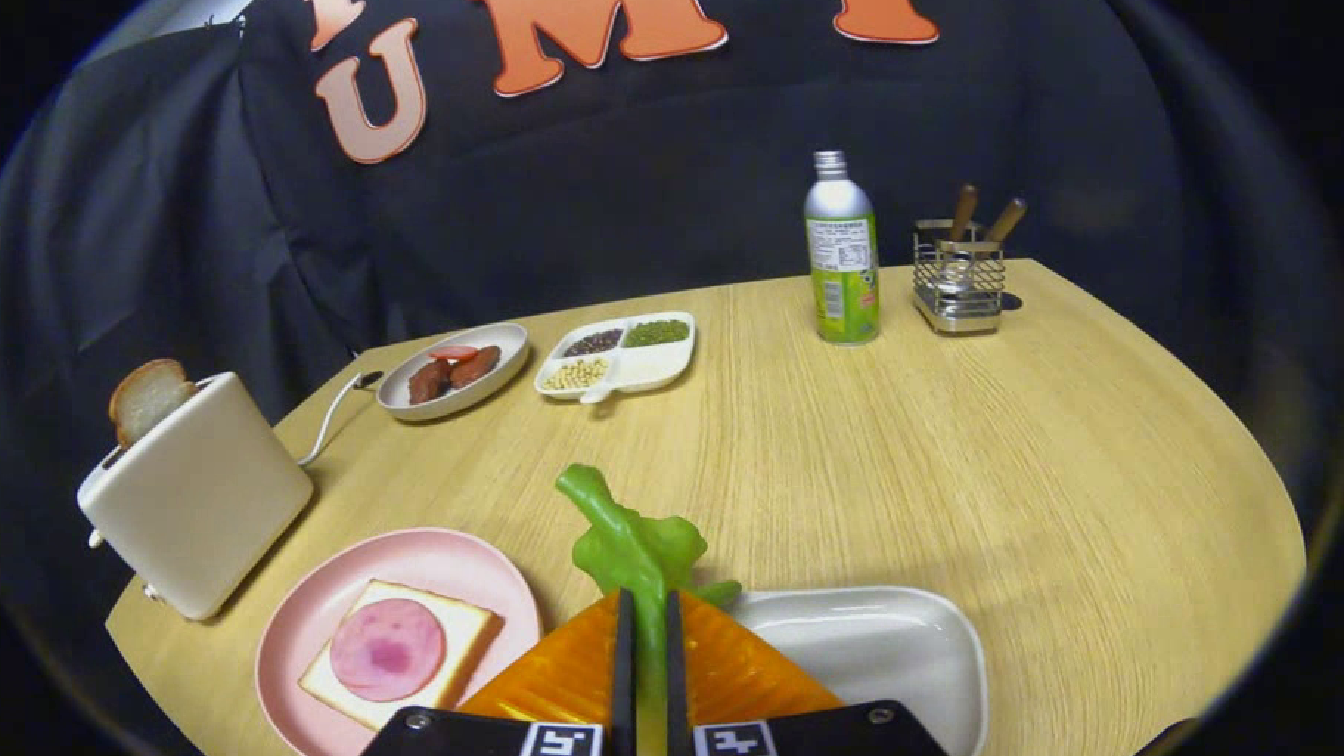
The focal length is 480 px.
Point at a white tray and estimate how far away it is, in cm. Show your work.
Location: (642, 366)
Endpoints: (536, 376), (695, 338)
Apparent size = √((695 − 536)² + (376 − 338)²) = 163 px
True size ≈ 16.5 cm
Depth = focal length × true size ÷ apparent size = 480 × 16.5 ÷ 163 = 48.6 cm
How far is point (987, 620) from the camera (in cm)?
15.8
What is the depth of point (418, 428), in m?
0.468
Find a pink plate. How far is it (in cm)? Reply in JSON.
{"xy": [433, 558], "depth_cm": 26.3}
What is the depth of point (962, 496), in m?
0.230
